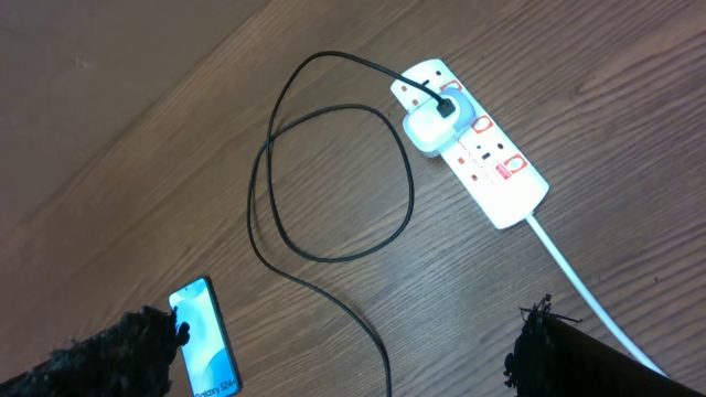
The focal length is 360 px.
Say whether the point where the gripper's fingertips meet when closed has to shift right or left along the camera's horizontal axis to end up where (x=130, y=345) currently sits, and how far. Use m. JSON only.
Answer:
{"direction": "left", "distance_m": 0.046}

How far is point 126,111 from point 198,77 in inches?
5.44

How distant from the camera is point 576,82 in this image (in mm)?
370

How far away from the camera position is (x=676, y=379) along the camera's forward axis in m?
0.31

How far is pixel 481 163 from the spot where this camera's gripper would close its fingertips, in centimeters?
31.1

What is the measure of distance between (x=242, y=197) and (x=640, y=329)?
46.7cm

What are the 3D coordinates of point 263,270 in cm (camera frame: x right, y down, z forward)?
(-11.4, 9.7, 47.1)

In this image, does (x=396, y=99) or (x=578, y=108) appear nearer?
(x=578, y=108)

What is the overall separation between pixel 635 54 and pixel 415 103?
0.725 ft

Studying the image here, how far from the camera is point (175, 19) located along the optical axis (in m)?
0.50

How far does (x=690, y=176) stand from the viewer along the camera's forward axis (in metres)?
0.32

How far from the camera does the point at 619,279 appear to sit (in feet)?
1.09

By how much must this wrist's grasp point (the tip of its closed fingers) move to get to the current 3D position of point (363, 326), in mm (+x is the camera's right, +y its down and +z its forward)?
(16, 114, 315)

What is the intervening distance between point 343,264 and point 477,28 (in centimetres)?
32.0

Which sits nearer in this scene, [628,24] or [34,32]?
[628,24]

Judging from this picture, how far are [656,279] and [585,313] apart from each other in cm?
6.7

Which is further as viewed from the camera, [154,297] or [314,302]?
[154,297]

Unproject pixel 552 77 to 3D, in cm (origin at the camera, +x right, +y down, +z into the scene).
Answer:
(21.6, -12.7, 37.9)

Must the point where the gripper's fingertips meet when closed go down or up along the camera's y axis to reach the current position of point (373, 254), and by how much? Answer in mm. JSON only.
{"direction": "down", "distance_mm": 32}

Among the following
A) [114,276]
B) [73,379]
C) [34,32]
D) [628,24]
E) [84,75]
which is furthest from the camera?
[114,276]

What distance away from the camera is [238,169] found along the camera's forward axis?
51.1 cm

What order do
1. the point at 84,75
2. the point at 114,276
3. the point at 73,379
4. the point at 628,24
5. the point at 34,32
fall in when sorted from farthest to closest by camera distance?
the point at 114,276 → the point at 84,75 → the point at 34,32 → the point at 628,24 → the point at 73,379

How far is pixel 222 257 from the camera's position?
1.633ft

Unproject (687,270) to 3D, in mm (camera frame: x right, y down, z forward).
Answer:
(300, 65, 315)

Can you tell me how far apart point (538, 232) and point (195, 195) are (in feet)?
1.49

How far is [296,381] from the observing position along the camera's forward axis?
1.416 ft

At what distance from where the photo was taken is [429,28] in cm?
43.9
